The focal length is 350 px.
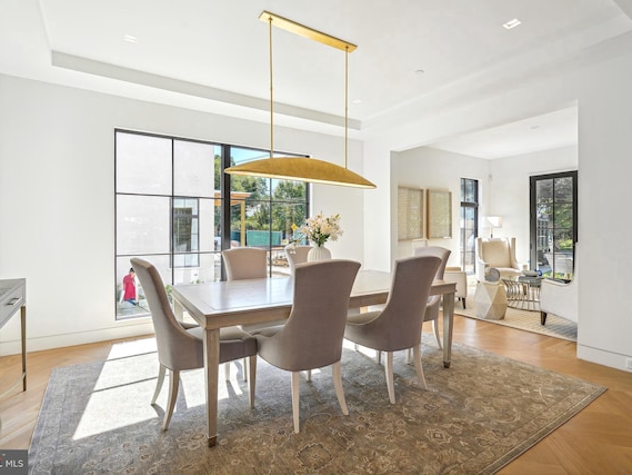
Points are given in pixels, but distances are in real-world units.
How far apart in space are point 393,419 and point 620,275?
246 cm

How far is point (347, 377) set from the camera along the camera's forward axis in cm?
282

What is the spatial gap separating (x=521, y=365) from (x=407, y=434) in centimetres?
165

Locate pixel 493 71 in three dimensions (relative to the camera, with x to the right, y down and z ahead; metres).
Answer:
(1.76, -1.64, 3.48)

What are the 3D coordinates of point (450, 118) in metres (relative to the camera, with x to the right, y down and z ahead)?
(1.68, -1.49, 4.39)

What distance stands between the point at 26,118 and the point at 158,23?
173cm

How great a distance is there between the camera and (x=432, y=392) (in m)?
2.57

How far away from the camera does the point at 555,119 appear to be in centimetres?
512

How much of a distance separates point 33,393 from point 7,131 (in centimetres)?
236

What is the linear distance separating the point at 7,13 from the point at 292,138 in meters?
3.21

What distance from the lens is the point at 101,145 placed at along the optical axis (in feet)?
11.8

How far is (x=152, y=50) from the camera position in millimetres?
3009

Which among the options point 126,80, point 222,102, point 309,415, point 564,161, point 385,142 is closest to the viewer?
point 309,415

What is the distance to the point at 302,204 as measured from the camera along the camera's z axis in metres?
5.20

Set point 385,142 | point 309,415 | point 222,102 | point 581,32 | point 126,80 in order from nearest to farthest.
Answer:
1. point 309,415
2. point 581,32
3. point 126,80
4. point 222,102
5. point 385,142

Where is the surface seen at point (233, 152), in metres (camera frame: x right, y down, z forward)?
(-1.09, -1.12, 4.54)

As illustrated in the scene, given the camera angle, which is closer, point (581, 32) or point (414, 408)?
point (414, 408)

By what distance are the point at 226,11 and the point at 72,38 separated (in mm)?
1374

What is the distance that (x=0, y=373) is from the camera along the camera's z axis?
9.20ft

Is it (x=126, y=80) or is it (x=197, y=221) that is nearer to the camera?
(x=126, y=80)

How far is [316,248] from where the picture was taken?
9.99 ft

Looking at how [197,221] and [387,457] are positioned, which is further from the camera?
[197,221]

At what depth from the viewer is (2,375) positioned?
9.09 feet
